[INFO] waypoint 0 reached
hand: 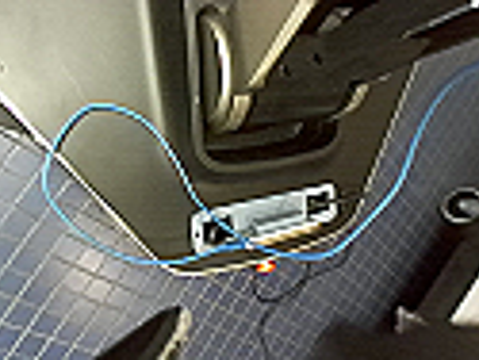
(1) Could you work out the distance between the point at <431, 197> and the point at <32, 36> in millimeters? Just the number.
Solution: 1244
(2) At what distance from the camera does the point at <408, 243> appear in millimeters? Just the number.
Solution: 1199
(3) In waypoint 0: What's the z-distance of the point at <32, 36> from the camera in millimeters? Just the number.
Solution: 310
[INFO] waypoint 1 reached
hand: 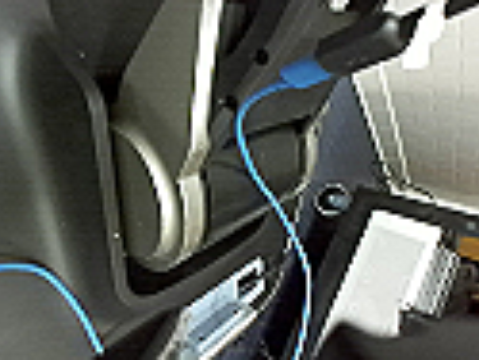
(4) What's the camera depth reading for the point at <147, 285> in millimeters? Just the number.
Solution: 296
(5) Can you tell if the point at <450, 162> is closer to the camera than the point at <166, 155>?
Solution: No
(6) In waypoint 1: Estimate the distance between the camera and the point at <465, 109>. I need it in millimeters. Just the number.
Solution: 1272
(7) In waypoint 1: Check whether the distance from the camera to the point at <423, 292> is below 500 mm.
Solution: No
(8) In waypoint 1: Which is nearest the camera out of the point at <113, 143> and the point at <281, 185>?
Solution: point at <113, 143>
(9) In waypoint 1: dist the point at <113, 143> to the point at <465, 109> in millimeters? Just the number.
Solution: 1393
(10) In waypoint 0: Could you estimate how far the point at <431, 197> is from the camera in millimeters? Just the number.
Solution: 1203
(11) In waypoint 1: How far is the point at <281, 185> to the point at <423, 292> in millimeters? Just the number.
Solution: 991
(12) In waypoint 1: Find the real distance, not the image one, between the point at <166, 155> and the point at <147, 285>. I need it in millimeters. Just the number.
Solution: 143
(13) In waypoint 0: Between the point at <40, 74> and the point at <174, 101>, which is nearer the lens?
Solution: point at <40, 74>
